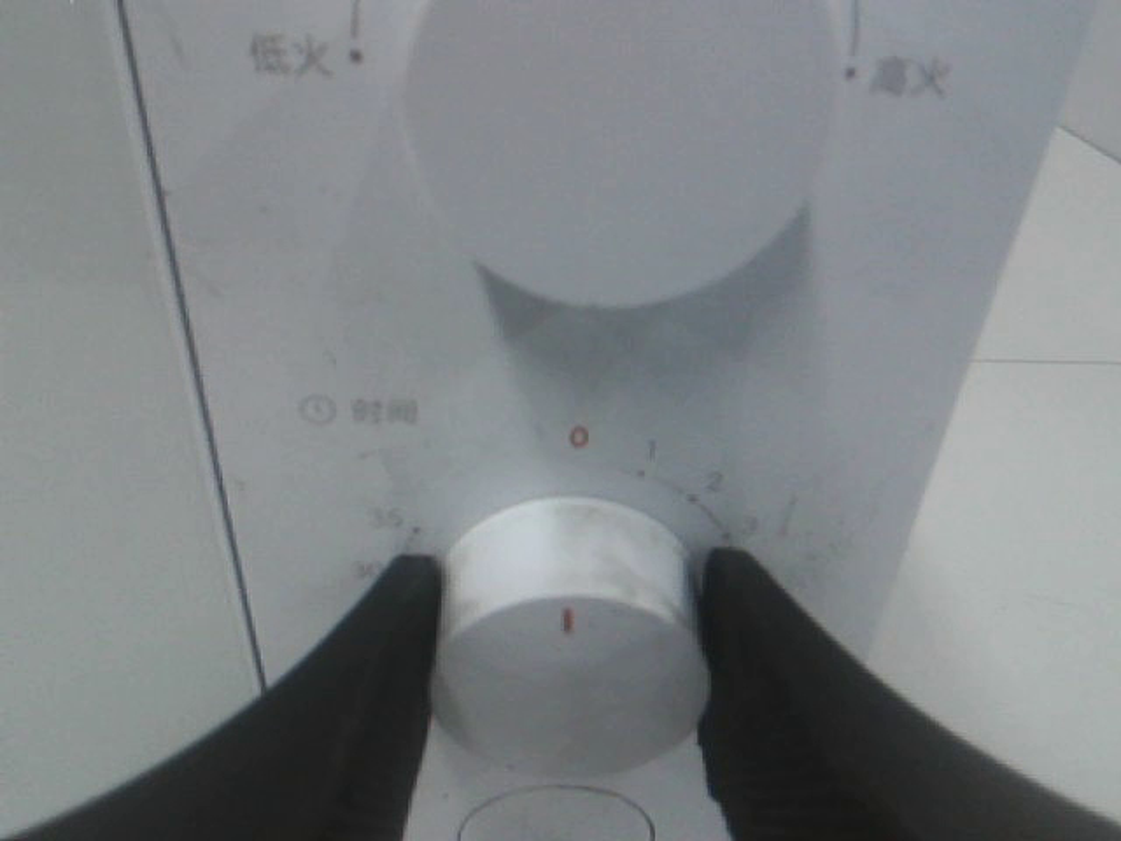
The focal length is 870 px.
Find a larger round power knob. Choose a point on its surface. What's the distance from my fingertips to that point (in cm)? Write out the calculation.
Where the fingertips would meet: at (561, 614), depth ≈ 12.0 cm
Larger round power knob: at (613, 142), depth ≈ 7.4 cm
Forward = object depth − fingertip depth = 7.4 − 12.0 = -4.6 cm
Right of the fingertips ≈ 0.4 cm
Down from the fingertips ≈ -5.2 cm
Total distance = √(forward² + right² + down²) = √((-4.6)² + 0.4² + (-5.2)²) = 7.0 cm
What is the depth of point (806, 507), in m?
0.118
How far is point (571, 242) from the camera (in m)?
0.079
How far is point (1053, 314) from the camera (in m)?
0.457
